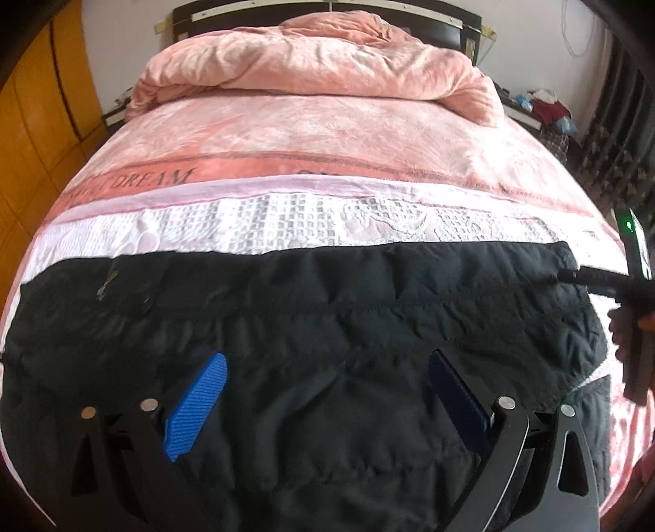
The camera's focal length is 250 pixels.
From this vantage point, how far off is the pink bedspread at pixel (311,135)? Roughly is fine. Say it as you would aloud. forty-three centimetres
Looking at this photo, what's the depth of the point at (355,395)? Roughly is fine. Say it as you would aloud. seventeen centimetres
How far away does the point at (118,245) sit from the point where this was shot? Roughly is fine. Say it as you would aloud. twenty-seven centimetres
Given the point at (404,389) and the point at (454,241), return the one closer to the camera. the point at (404,389)
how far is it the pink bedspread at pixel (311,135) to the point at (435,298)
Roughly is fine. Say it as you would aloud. thirty-eight centimetres
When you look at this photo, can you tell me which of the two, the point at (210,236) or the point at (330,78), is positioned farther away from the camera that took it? the point at (330,78)
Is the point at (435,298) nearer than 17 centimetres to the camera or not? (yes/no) no
